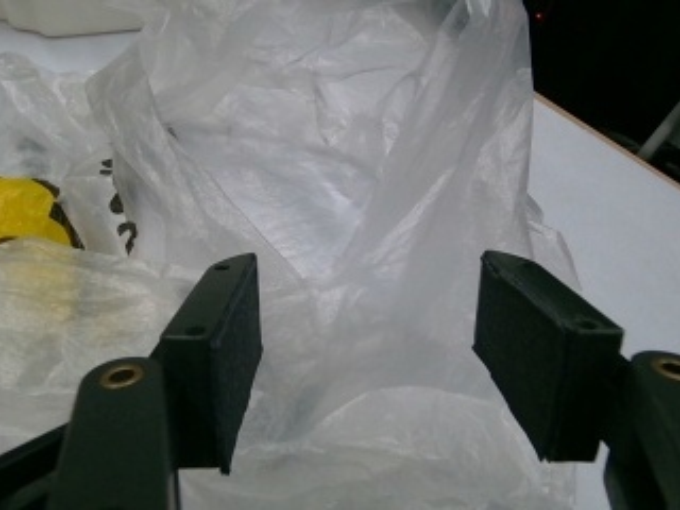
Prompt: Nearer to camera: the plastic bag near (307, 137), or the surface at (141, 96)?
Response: The surface at (141, 96).

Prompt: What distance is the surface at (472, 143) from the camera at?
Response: 17.2 centimetres.

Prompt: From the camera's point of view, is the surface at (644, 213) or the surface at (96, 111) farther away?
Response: The surface at (644, 213).

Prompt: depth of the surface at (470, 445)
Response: 18.1 centimetres.

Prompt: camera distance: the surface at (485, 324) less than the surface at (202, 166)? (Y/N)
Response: Y.

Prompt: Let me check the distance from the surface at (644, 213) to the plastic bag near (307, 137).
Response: 24.5 centimetres.

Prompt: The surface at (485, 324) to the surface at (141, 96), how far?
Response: 12.1 centimetres.

